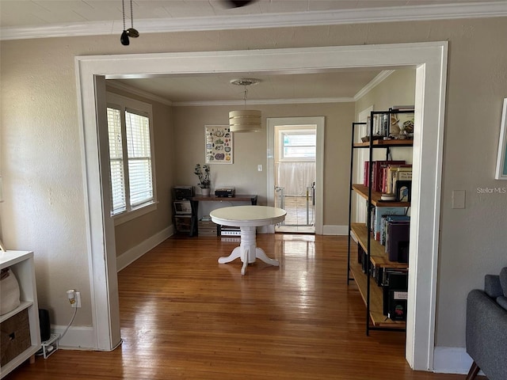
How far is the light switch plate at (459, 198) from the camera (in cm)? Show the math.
Edges: (458, 190), (458, 209)
Physical size ~ 11.8 cm
Apparent size = 209 - 190 = 19 px
Focal length ~ 330 px
Depth = focal length * physical size / apparent size = 330 * 11.8 / 19 = 204.9 cm
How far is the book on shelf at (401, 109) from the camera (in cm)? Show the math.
Edges: (388, 108), (414, 108)
Physical size ~ 19.3 cm
Apparent size = 414 - 388 = 26 px
Depth = focal length * physical size / apparent size = 330 * 19.3 / 26 = 245.0 cm
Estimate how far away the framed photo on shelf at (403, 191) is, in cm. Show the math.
Edges: (403, 180), (403, 201)
Physical size ~ 15.2 cm
Apparent size = 201 - 180 = 21 px
Depth = focal length * physical size / apparent size = 330 * 15.2 / 21 = 238.9 cm
